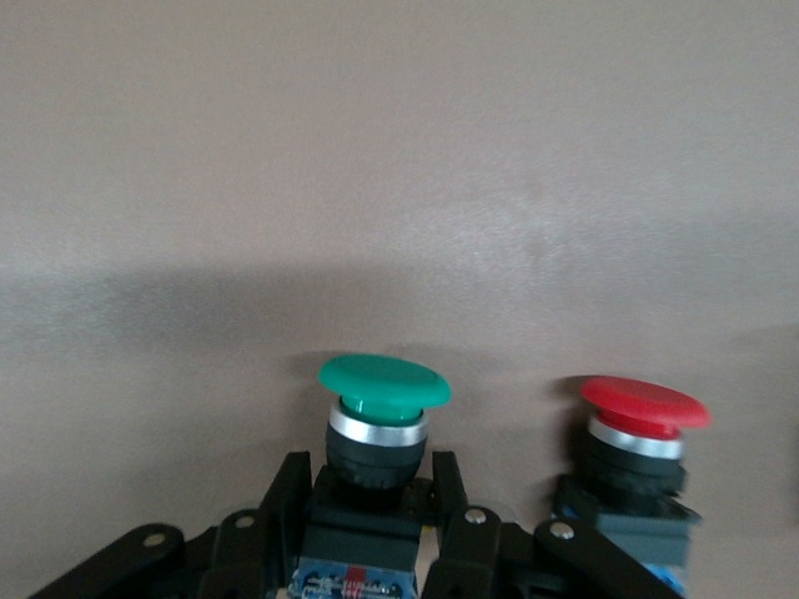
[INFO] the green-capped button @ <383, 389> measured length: 0.038 metres.
